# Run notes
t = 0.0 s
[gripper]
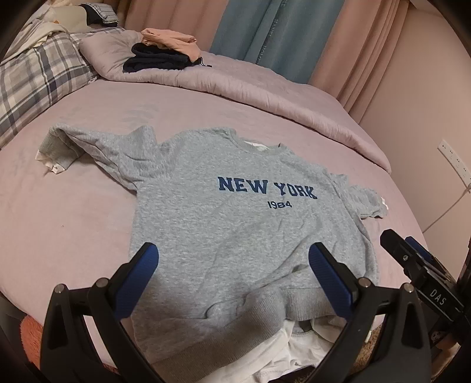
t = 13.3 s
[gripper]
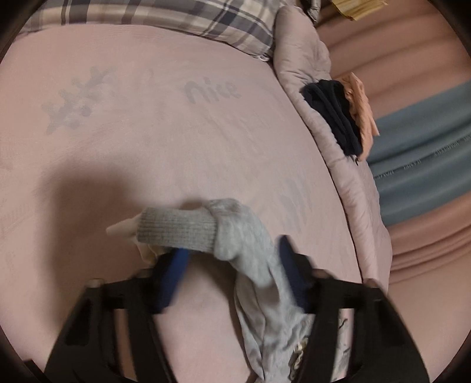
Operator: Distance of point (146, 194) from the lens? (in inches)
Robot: 5.7 inches
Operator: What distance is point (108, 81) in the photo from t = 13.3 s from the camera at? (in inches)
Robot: 5.3 inches
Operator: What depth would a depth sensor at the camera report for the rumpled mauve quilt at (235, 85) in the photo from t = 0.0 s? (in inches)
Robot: 23.4 inches
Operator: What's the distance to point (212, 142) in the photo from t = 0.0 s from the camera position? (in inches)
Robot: 15.3 inches
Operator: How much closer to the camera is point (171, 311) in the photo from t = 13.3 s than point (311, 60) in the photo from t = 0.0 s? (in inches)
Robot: 37.0 inches
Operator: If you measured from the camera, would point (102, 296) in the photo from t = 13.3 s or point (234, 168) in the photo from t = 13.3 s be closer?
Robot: Point (102, 296) in the photo from t = 13.3 s
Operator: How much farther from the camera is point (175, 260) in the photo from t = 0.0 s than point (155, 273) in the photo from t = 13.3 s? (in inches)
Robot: 4.7 inches
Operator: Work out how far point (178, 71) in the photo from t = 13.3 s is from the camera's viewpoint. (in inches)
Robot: 8.4 inches
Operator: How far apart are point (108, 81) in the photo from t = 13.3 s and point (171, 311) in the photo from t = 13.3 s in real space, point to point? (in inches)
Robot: 9.6 inches
